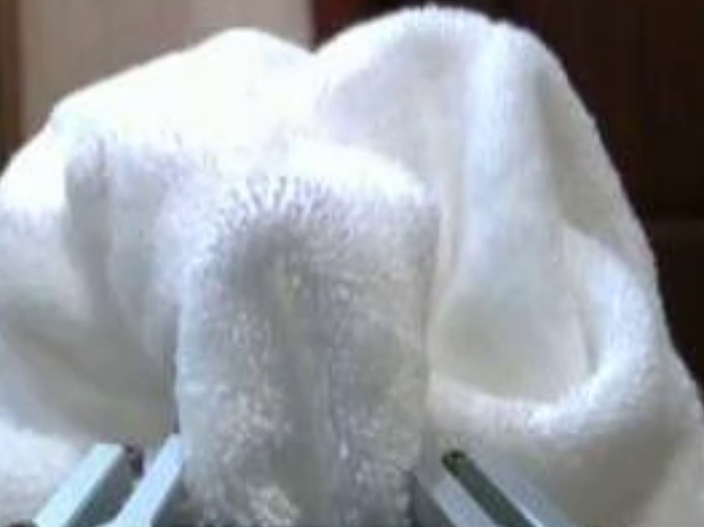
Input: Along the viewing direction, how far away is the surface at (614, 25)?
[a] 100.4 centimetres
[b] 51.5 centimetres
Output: a
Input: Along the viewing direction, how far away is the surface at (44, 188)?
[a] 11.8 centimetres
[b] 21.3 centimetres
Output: b
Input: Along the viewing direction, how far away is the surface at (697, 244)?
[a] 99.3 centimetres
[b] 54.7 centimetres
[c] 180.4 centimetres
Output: a
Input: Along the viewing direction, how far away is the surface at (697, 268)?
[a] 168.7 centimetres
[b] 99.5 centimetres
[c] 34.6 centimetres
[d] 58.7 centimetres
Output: b
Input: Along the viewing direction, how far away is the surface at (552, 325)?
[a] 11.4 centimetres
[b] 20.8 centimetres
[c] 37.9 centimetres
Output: b
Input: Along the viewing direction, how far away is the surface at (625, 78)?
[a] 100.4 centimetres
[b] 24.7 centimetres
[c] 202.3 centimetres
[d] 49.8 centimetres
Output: a
